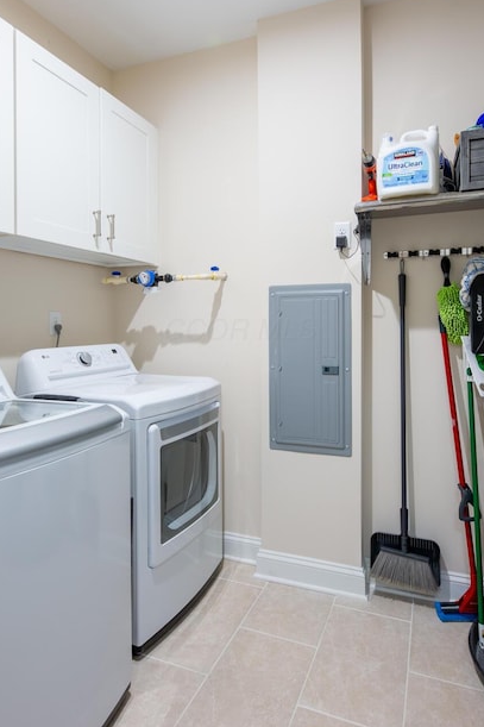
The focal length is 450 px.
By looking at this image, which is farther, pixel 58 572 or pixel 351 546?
pixel 351 546

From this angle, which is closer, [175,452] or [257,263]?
[175,452]

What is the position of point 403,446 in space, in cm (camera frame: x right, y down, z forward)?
(75, 37, 214)

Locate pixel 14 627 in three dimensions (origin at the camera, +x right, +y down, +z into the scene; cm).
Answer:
(-53, 61, 111)

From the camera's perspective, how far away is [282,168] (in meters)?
2.20

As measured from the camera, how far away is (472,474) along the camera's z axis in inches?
76.0

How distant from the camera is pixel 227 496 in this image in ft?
8.41

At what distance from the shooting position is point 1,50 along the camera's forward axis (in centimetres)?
158

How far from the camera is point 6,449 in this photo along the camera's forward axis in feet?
3.45

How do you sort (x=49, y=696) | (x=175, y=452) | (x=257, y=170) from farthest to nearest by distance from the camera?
(x=257, y=170) > (x=175, y=452) > (x=49, y=696)

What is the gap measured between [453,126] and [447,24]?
1.58 ft

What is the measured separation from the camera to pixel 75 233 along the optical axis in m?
1.99

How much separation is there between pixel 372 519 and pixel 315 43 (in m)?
2.35

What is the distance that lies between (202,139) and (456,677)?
2684mm

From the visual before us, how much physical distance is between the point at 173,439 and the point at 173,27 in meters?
2.09

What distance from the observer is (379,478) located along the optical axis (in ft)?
7.47

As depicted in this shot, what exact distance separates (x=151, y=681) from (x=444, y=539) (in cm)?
138

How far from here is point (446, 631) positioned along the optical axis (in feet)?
6.43

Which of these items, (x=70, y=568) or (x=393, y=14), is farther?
(x=393, y=14)

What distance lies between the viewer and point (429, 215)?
6.79ft

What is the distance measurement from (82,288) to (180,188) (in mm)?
798

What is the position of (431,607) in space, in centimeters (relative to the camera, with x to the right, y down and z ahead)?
(84, 107, 212)

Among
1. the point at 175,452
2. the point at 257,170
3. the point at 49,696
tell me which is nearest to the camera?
the point at 49,696
